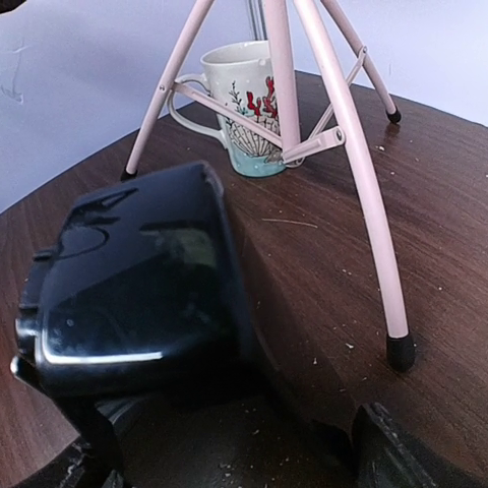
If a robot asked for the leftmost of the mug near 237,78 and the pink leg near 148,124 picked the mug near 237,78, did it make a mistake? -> yes
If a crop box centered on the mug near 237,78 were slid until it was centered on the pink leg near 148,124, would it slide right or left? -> left
